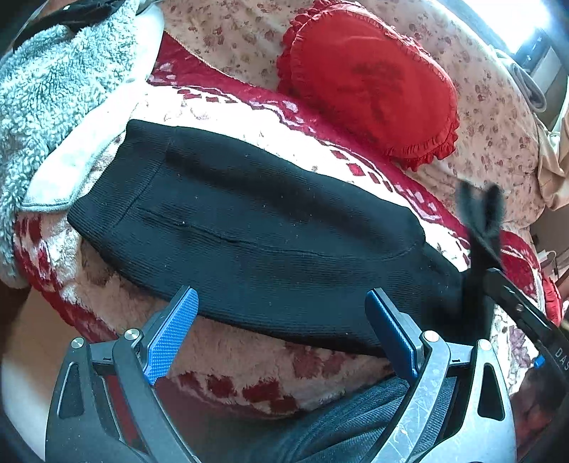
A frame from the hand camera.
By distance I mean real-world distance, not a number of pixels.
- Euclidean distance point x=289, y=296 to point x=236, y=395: 10.2 centimetres.
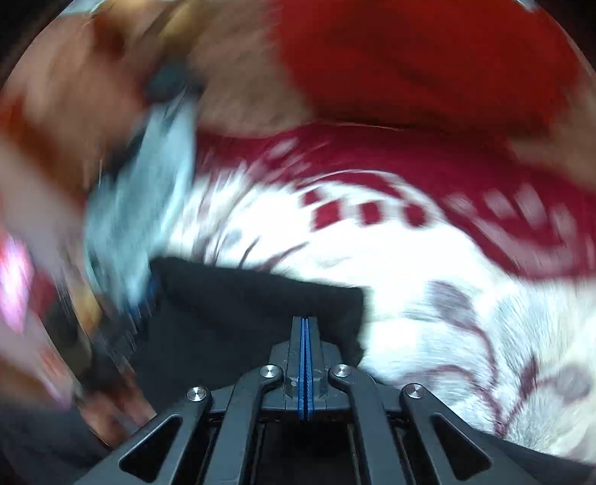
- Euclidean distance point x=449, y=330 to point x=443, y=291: 2.1 centimetres.
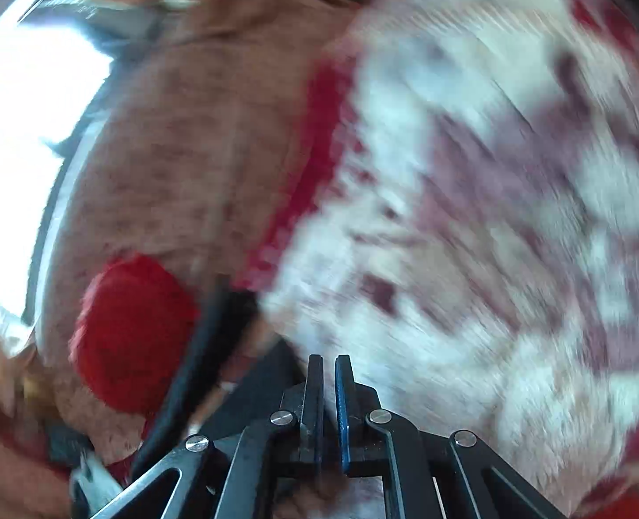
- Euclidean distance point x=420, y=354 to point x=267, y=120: 49.0 centimetres.
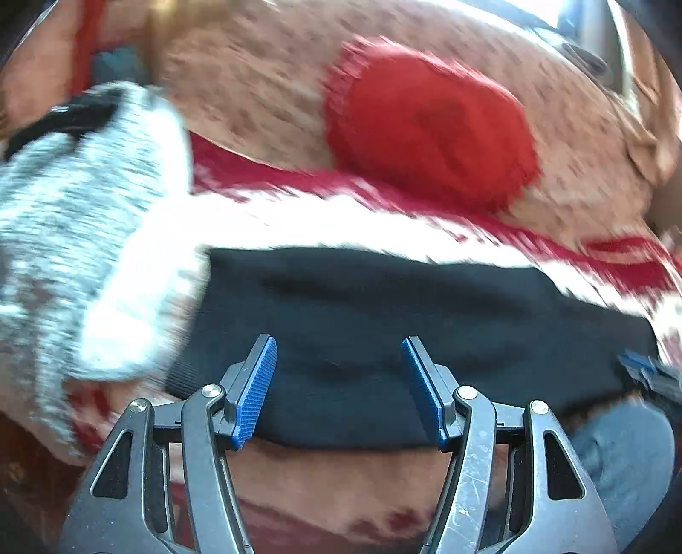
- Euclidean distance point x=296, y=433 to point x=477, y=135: 46.4 centimetres.
